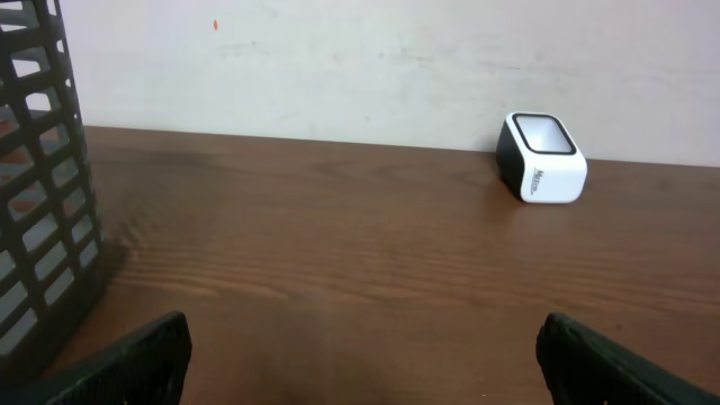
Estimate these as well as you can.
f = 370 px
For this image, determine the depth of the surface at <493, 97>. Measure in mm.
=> ~572 mm.
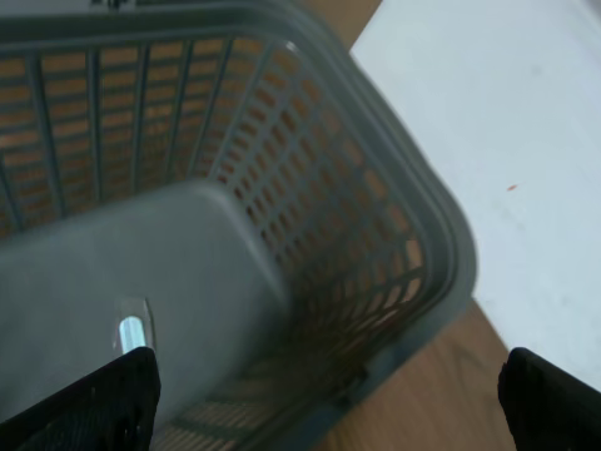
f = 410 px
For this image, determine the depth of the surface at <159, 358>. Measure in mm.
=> ~413 mm.
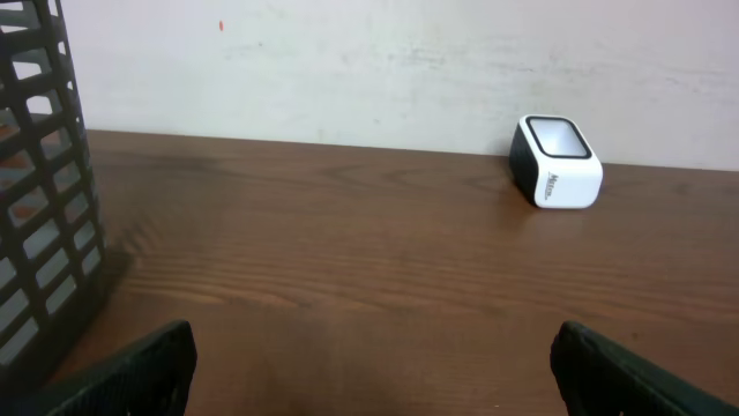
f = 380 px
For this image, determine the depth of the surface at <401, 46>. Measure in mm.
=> ~527 mm.
